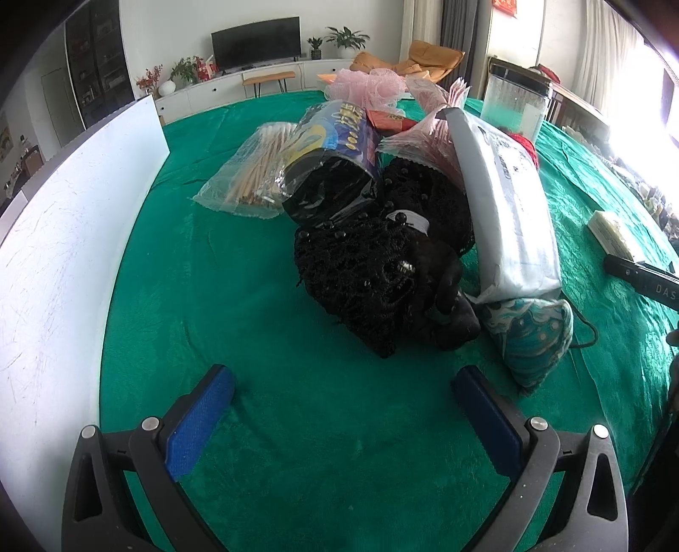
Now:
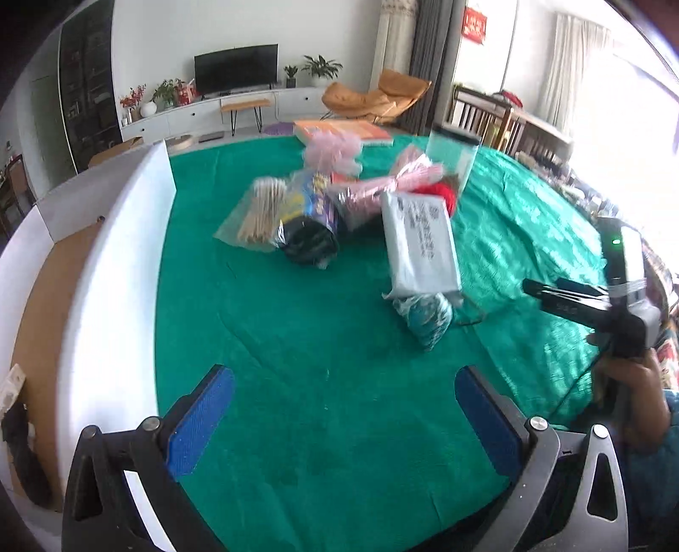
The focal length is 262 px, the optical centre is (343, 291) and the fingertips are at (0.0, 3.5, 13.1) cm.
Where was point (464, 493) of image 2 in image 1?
out of view
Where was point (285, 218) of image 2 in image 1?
[293, 157]
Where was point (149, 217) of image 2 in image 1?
[115, 176]
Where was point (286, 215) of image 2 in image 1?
[295, 153]
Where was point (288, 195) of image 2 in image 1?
[301, 131]
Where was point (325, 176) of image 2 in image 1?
[358, 108]
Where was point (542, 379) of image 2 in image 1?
[638, 420]
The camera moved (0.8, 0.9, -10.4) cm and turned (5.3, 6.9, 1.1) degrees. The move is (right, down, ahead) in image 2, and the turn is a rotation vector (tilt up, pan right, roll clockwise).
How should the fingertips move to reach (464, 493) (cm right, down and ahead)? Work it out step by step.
In image 1: out of view, so can't triangulate
Depth by eye: about 13.1 cm
Right of the camera: about 8.7 cm
Down from the camera: about 14.5 cm
From the fingertips = (right, down, depth) - fingertips = (8.7, 14.5, 13.1) - (0.0, 3.5, 13.1) = (8.7, 11.0, 0.0) cm
Is that point where the fingertips would close? no
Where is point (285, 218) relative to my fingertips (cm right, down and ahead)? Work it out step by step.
In image 1: (293, 157)
Lens distortion: too large to triangulate
Depth by eye: about 22.6 cm
Right of the camera: about -5.2 cm
Down from the camera: about -6.7 cm
From the fingertips = (right, down, depth) - fingertips = (-5.2, -6.7, 22.6) - (0.0, 3.5, 13.1) = (-5.2, -10.2, 9.5) cm
Is that point where the fingertips would close? no
